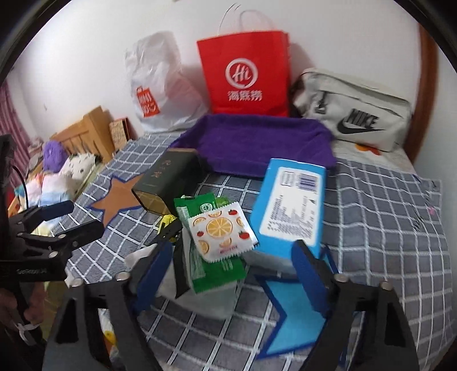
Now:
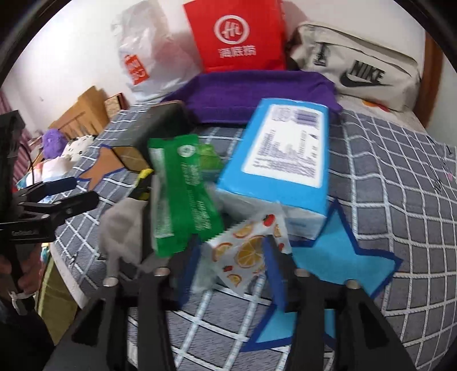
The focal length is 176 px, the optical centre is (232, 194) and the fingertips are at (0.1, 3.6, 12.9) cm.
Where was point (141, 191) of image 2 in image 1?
[167, 237]
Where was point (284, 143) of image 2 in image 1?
[290, 208]
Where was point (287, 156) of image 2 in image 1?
[291, 220]
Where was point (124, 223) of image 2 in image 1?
[157, 265]
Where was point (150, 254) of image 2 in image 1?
[186, 292]
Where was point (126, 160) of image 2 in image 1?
[143, 199]
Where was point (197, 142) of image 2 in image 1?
[214, 199]
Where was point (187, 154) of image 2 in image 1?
[207, 211]
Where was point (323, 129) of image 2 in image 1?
[320, 191]
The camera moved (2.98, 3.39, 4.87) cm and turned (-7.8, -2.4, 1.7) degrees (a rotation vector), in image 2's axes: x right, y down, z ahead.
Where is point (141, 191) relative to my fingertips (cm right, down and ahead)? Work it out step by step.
Match in image 1: (167, 237)
Lens distortion: too large to triangulate
Estimated depth ≈ 18.9 cm
Right of the camera ≈ -10.7 cm
Down from the camera ≈ -0.3 cm
From the fingertips = (right, down, depth) - fingertips = (-10.7, -0.3, 18.9) - (0.1, 3.6, 12.9) = (-10.8, -3.9, 6.0) cm
Between the fingers? no
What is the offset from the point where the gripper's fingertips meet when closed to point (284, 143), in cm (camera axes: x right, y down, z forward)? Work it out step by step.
Match in image 1: (290, 208)
Lens distortion: too large to triangulate
Estimated depth ≈ 15.0 cm
Right of the camera ≈ 4.8 cm
Down from the camera ≈ -4.6 cm
From the fingertips = (right, down, depth) - fingertips = (4.8, -4.6, 15.0) - (0.1, 3.6, 12.9) = (4.7, -8.2, 2.1) cm
Between the fingers? no
